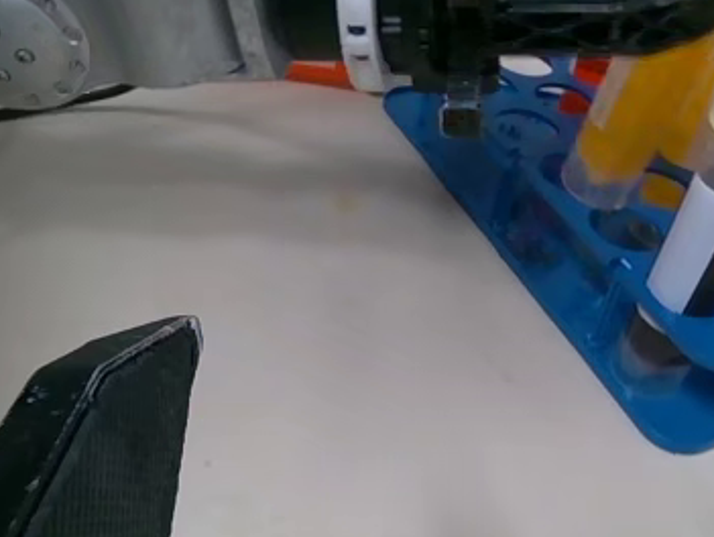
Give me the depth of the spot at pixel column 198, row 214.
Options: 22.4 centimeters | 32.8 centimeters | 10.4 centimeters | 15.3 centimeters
32.8 centimeters

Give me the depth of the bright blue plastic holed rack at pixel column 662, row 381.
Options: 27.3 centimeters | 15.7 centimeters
27.3 centimeters

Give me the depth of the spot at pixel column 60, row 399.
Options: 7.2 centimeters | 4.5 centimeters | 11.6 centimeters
7.2 centimeters

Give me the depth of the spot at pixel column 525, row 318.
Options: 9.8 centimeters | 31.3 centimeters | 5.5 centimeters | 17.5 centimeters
31.3 centimeters

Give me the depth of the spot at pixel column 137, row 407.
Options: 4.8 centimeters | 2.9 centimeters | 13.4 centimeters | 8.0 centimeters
8.0 centimeters

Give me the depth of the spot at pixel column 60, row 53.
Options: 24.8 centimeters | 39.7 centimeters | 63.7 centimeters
24.8 centimeters

